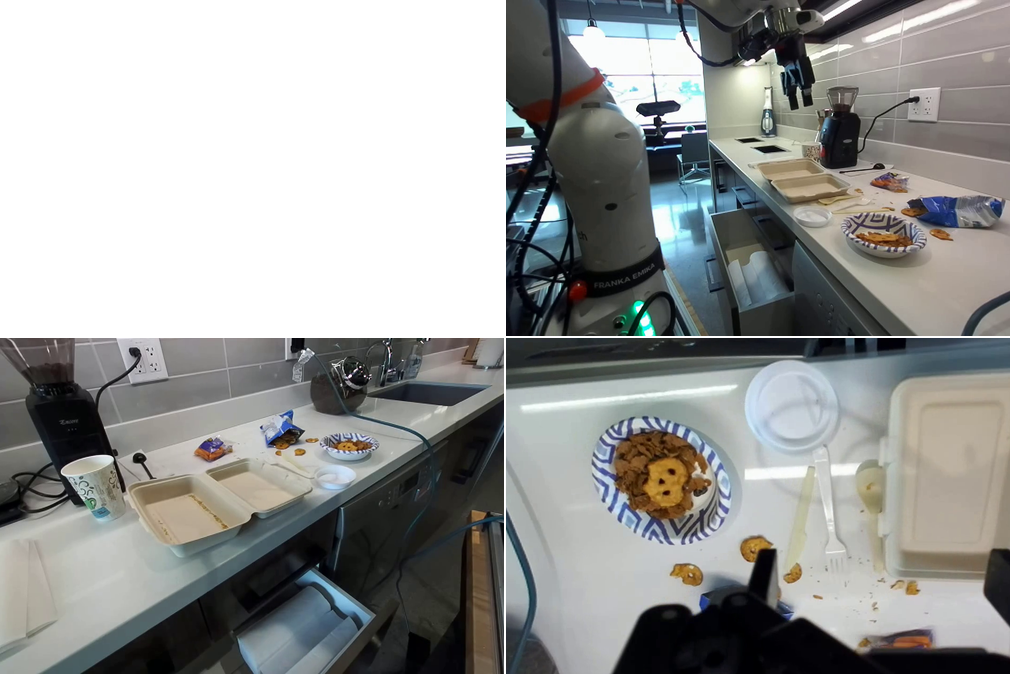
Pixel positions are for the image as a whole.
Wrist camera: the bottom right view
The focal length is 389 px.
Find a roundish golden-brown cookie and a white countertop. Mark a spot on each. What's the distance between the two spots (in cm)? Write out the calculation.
Roundish golden-brown cookie: pixel (687, 575), depth ≈ 52.1 cm
White countertop: pixel (608, 635), depth ≈ 60.5 cm
Gap in the image plane ≈ 18.2 cm
Depth gap = 60.5 − 52.1 = 8.4 cm
Distance = √(gap in the image plane² + depth gap²) = √(18.2² + 8.4²) = 20.0 cm
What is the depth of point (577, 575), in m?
0.547
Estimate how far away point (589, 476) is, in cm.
46.6
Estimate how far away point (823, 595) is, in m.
0.519
